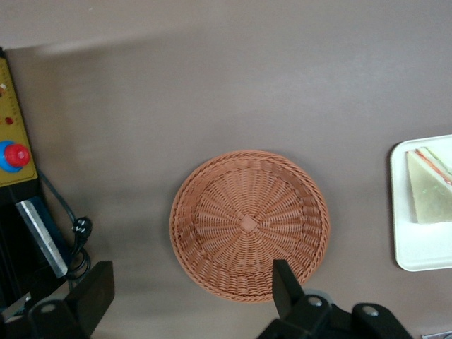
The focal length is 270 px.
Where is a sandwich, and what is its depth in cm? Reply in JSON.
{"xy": [429, 162], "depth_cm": 51.8}
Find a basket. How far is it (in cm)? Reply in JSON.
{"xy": [248, 210], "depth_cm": 54.3}
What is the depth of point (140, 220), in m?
0.570
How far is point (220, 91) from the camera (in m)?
0.520
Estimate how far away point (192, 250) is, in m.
0.542
